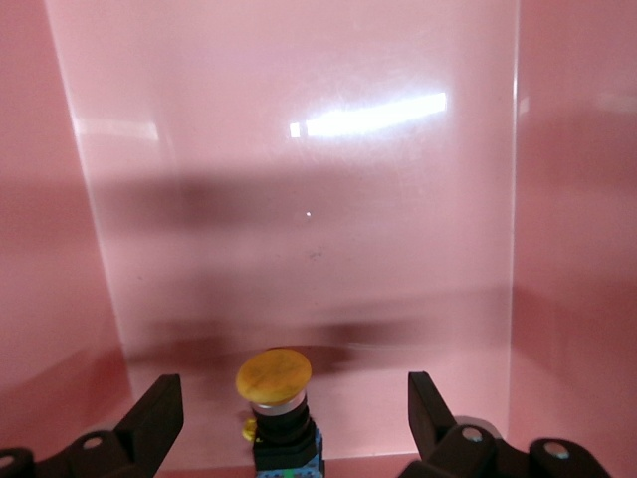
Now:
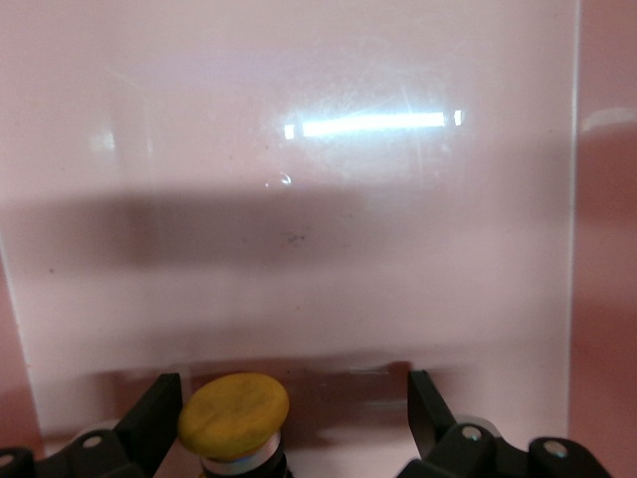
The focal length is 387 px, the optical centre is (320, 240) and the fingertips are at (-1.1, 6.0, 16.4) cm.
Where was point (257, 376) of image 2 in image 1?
[288, 352]
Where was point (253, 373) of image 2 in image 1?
[285, 349]
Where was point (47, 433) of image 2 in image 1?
[129, 356]
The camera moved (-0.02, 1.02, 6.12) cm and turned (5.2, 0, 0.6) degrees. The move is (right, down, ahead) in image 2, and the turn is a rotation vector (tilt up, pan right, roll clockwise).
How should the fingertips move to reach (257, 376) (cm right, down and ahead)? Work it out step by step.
Match in image 1: (288, 352)
Lens distortion: too large to triangulate
Depth by eye: about 14.6 cm
Right of the camera = (x - centre x) * depth / focal length = (257 - 320) * 14.6 / 387 = -2.4 cm
Down from the camera = (y - centre y) * depth / focal length = (376 - 240) * 14.6 / 387 = 5.1 cm
From the fingertips = (right, down, depth) - fingertips = (-2.4, 5.1, 14.6) - (-1.1, 6.0, 16.4) = (-1.3, -0.9, -1.8) cm
Between the fingers? maybe
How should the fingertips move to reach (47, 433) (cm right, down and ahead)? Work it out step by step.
Match in image 1: (129, 356)
Lens distortion: small
With the camera's turn undone = (129, 356) rotated by (-5.2, 0, -0.6) degrees = (124, 398)
Shift in x = 124 - 47 = 77 px
Pixels from centre = 124 - 320 = -196 px
Depth = (focal length * move right - pixels from centre * move ahead) / shift = (387 * (-0.02) - (-196) * 6.12) / 77 = (-7.74 - (-1199.52)) / 77 = 1191.78 / 77 = 15.5 cm
Right of the camera: about -11.1 cm
Down from the camera: about 7.8 cm
From the fingertips = (right, down, depth) - fingertips = (-11.1, 7.8, 15.5) - (-1.1, 6.0, 16.4) = (-10.0, 1.8, -0.9) cm
Between the fingers? no
